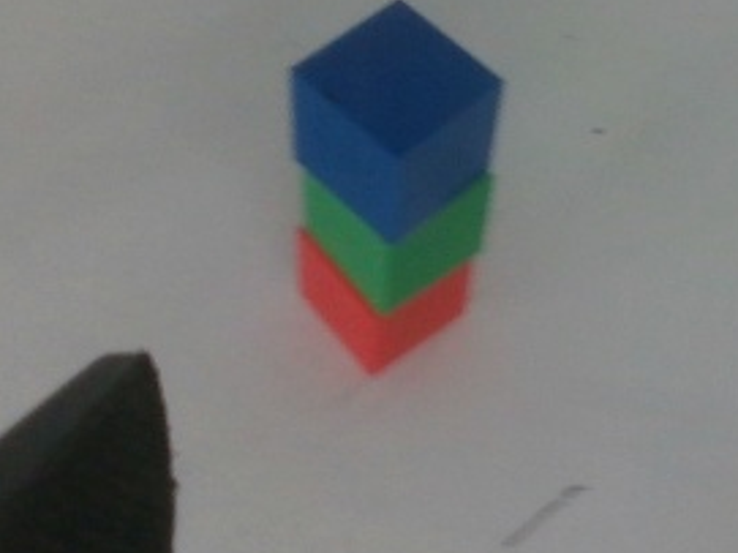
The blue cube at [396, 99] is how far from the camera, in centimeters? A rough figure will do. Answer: 40
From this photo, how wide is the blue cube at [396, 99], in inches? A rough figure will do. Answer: 3
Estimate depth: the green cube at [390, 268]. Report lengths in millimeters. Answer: 437
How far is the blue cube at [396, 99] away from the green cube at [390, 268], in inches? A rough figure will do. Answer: 3
